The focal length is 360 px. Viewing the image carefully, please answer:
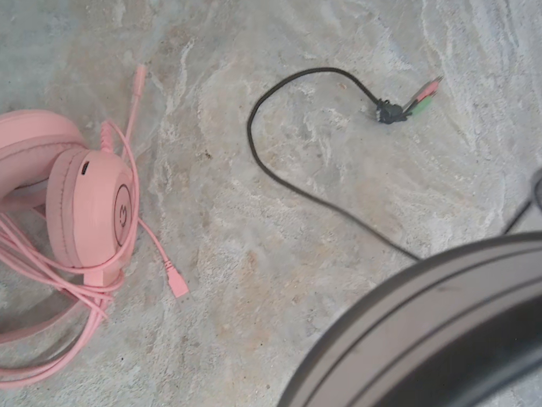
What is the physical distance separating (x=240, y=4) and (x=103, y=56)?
16.9cm

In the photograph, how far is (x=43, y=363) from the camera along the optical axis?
0.318 metres

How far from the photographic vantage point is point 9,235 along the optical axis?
0.277 m

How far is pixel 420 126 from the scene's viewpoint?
1.479 ft

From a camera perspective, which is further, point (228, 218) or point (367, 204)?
point (367, 204)

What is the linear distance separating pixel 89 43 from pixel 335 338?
458 mm

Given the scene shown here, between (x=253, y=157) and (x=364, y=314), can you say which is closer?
(x=364, y=314)

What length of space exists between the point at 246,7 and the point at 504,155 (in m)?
0.349

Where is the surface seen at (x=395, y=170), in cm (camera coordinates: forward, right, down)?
(42.9, 14.2, -3.1)

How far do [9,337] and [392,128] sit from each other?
0.443 m

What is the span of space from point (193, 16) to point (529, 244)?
0.463 metres

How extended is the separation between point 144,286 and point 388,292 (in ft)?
1.073

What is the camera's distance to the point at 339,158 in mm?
424

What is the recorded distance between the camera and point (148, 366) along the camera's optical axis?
32.8 cm

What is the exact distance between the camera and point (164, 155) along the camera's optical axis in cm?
39.8

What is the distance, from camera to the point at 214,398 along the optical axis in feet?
1.072

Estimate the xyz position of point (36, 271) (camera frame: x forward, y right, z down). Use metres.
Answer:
(0.276, -0.187, 0.052)

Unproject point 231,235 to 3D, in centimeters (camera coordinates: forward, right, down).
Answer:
(38.0, -4.3, 3.4)

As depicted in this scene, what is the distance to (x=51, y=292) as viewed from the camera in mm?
339

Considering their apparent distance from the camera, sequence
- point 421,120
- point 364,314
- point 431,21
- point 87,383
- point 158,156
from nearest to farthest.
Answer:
point 364,314, point 87,383, point 158,156, point 421,120, point 431,21

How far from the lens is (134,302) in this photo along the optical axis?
1.135 ft

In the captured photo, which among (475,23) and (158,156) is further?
(475,23)

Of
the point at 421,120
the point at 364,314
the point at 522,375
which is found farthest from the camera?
the point at 421,120
